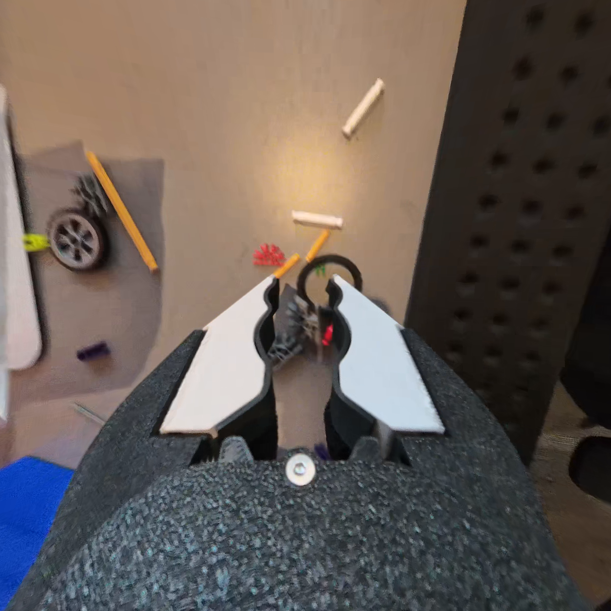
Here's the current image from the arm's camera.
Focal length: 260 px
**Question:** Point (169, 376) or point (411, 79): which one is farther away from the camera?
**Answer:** Point (411, 79)

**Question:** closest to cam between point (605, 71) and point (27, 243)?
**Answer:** Point (605, 71)

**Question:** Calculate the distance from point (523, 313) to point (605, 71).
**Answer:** Around 126 mm

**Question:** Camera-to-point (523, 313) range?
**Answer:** Around 154 mm

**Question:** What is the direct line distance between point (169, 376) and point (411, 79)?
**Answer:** Around 203 mm

